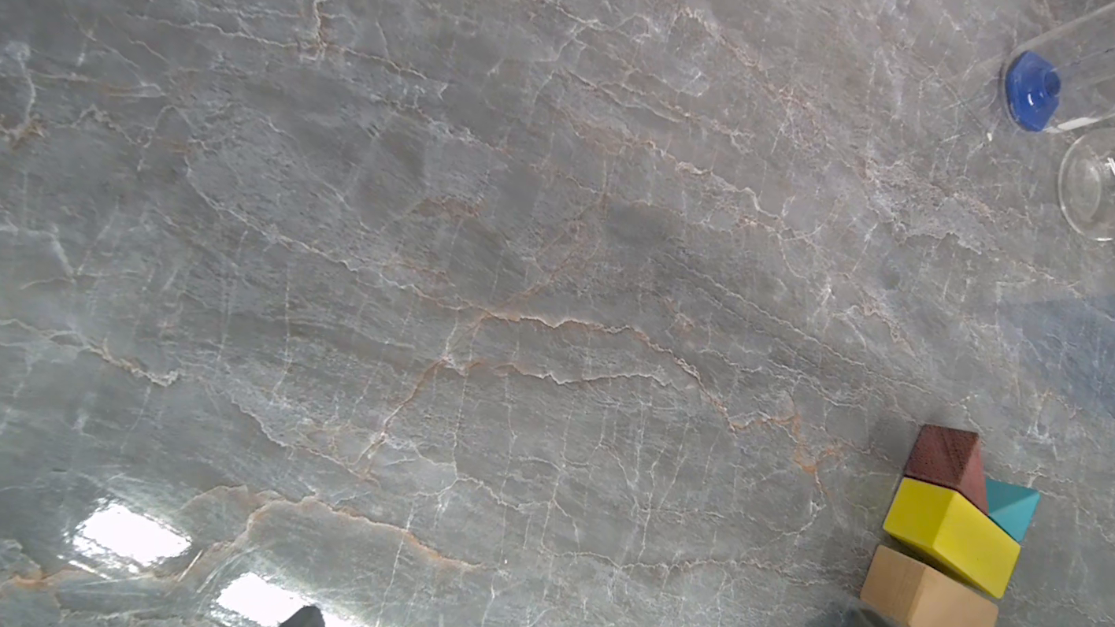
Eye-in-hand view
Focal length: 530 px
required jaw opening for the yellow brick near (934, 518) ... 31 mm
